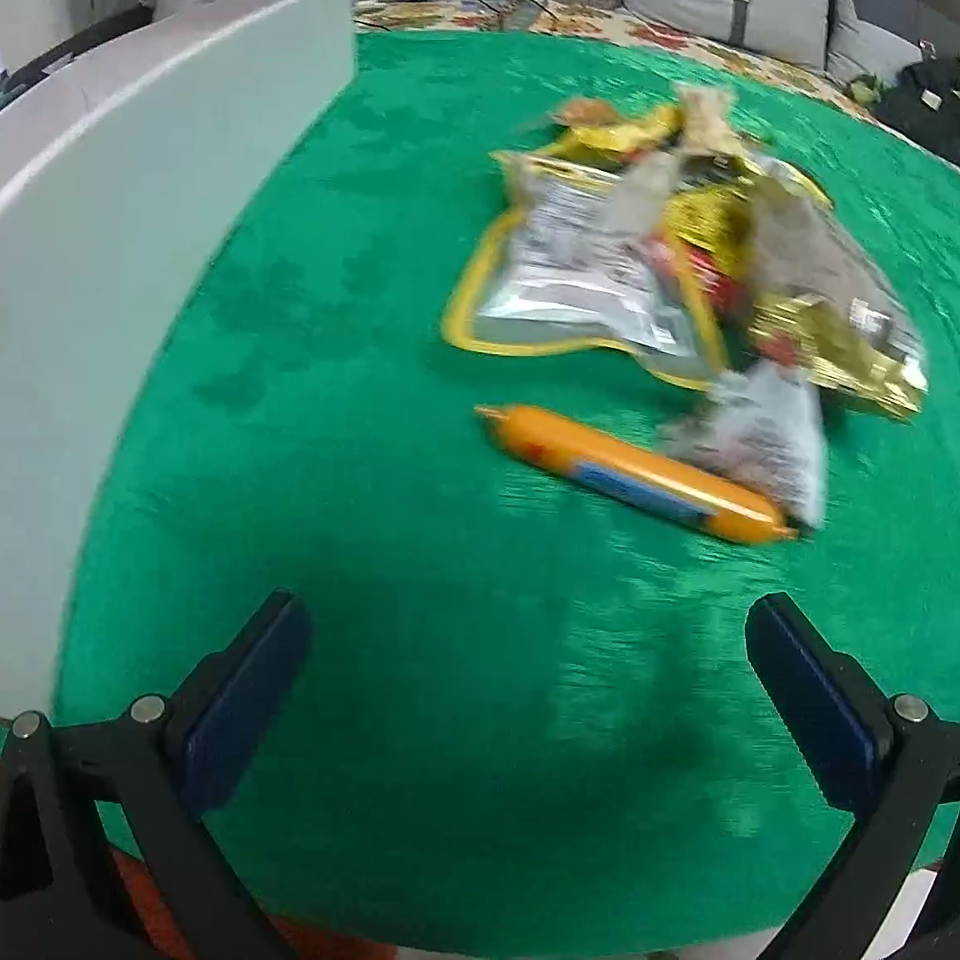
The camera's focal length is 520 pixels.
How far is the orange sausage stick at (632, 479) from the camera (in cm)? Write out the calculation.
Real size ~ 1.8 cm
Edge pixels: (624, 503), (645, 448)
Size in the image = sqrt((645 - 624)**2 + (503 - 448)**2) = 59 px
Depth = focal length * real size / size in the image = 520 * 1.8 / 59 = 15.9 cm
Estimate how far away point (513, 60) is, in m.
0.391
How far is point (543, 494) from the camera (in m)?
0.157
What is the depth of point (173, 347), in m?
0.175
